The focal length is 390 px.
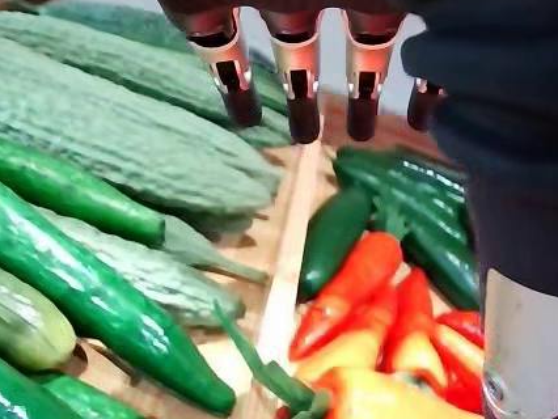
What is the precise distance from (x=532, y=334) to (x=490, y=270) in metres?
0.01

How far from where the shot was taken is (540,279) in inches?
2.22

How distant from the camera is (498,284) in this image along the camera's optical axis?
63mm

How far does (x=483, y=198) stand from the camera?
2.34 inches

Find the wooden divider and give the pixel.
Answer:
(288, 246)

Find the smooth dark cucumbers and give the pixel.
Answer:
(58, 261)

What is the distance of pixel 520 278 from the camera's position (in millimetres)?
59

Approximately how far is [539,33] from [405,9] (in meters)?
0.03

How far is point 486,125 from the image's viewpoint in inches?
2.17

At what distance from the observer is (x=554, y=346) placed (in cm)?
6.0

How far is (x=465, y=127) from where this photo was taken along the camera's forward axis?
5.8 cm

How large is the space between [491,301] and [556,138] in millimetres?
32

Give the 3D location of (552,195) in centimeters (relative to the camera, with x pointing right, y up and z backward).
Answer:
(3.8, 0.2, -5.0)

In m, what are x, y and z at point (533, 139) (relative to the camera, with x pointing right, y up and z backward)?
(0.035, 0.010, -0.051)

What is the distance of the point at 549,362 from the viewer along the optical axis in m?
0.06
